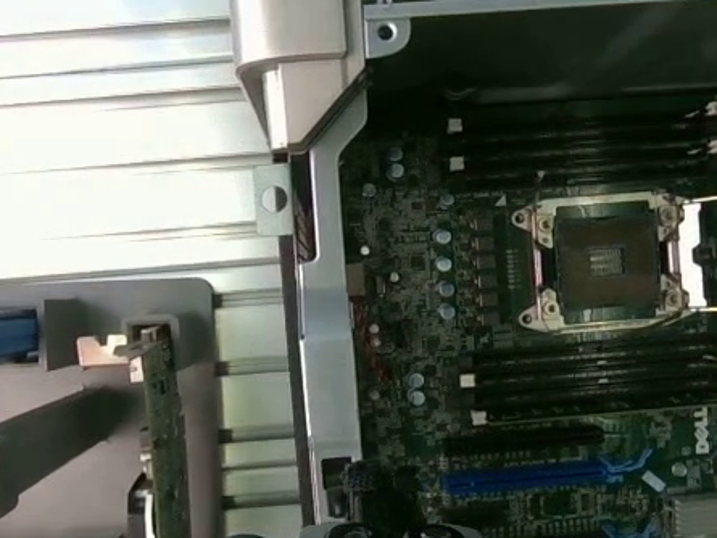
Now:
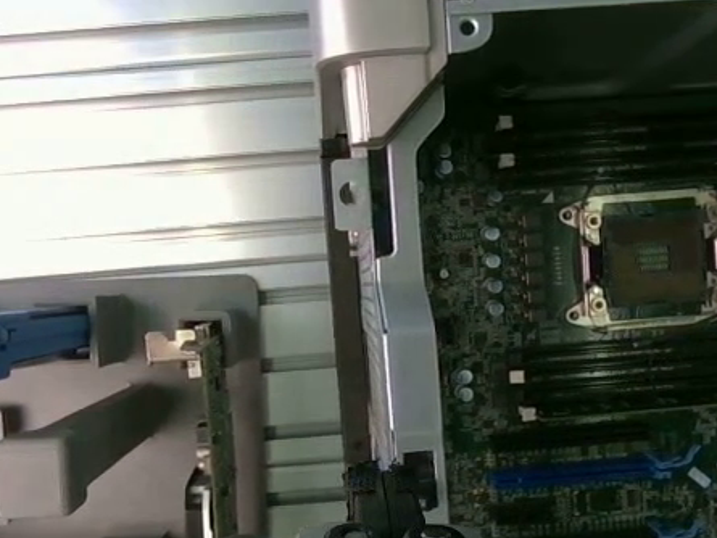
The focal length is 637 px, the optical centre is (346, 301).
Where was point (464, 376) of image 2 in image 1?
[416, 379]
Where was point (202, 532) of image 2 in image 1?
[145, 536]
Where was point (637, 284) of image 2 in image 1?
[590, 287]
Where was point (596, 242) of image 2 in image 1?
[549, 245]
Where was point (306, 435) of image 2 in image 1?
[261, 439]
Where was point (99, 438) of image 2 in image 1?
[37, 443]
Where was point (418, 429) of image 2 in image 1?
[335, 435]
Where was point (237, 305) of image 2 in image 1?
[189, 308]
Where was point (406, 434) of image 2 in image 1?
[323, 440]
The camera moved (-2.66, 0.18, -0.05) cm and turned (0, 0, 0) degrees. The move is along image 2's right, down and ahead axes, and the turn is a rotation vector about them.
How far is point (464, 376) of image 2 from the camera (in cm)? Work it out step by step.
Match in image 1: (416, 379)
Lens distortion: small
Without the rotation = (416, 379) rotated by (0, 0, 0) degrees = (416, 379)
Parallax in x = 416 − 464 = -48 px
Pixels from centre = 416 − 346 = 70 px
Depth = (focal length × move right − pixels from centre × move ahead) / parallax = (637 × (-2.66) − 70 × (-0.05)) / (-48) = (-1694.42 − (-3.5)) / (-48) = -1690.92 / (-48) = 35.2 cm
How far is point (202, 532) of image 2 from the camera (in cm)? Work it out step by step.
Match in image 1: (145, 536)
Lens distortion: small
Without the rotation = (145, 536) rotated by (0, 0, 0) degrees = (145, 536)
Parallax in x = 145 − 202 = -57 px
Pixels from centre = 145 − 346 = -201 px
Depth = (focal length × move right − pixels from centre × move ahead) / parallax = (637 × (-2.66) − (-201) × (-0.05)) / (-57) = (-1694.42 − 10.05) / (-57) = -1704.47 / (-57) = 29.9 cm
